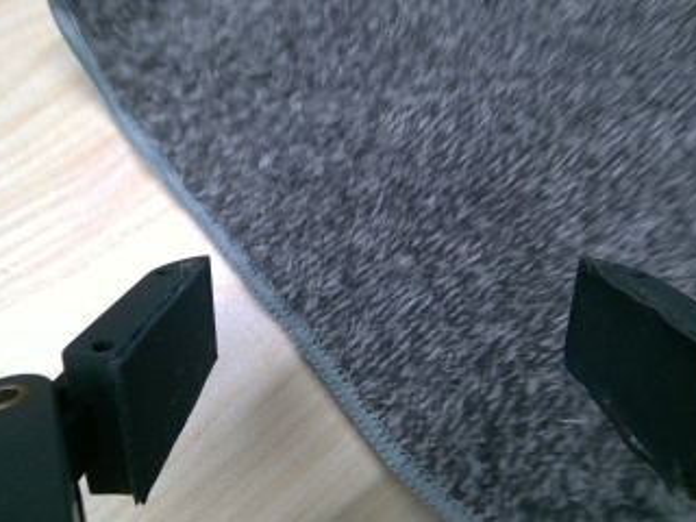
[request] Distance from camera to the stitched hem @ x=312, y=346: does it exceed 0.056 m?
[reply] yes
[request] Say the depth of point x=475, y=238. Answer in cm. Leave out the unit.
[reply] 13.3
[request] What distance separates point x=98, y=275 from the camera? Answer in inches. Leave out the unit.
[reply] 5.3
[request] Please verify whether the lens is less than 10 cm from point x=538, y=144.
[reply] no
